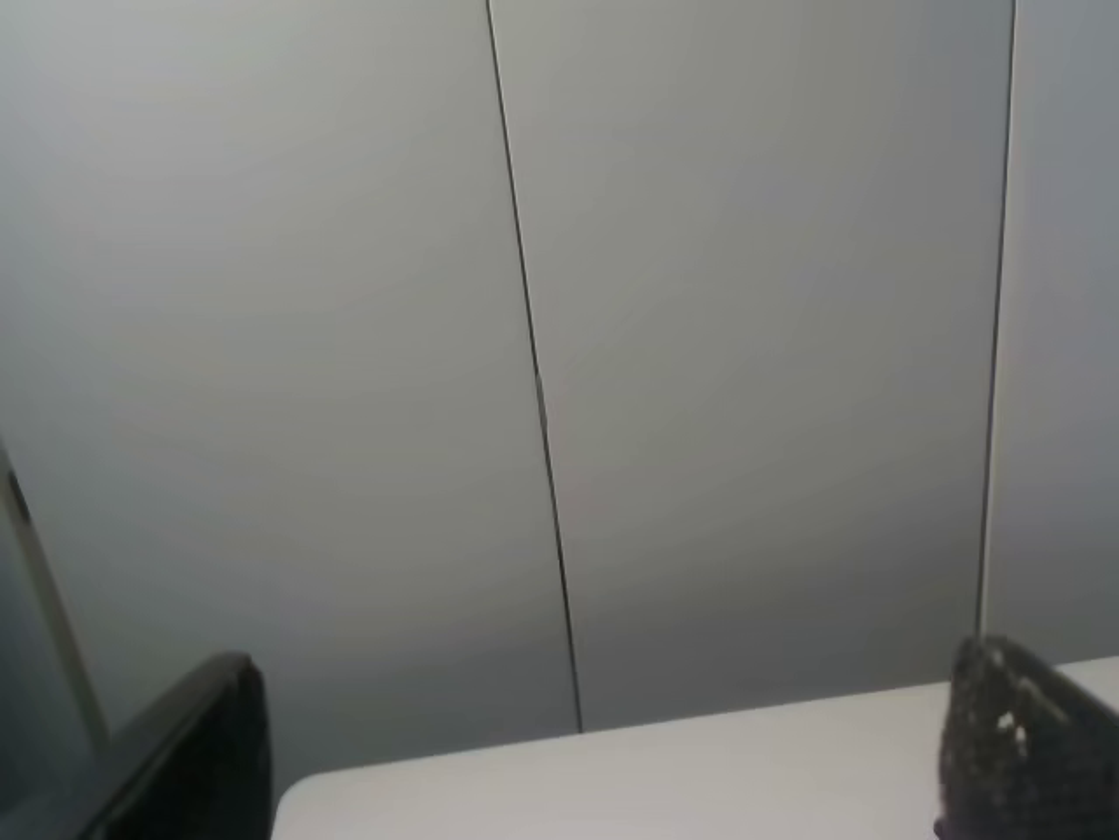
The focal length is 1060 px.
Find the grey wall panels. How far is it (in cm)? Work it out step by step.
Pixel: (733, 350)
Opposite edges: (541, 364), (988, 364)
Size in the image = 988 - 541 = 447 px
Physical size: about 36.2 cm
Depth = focal length * physical size / size in the image = 1060 * 36.2 / 447 = 85.8 cm
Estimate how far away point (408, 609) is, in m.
0.92
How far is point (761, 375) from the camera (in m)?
0.85
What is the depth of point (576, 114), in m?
0.75
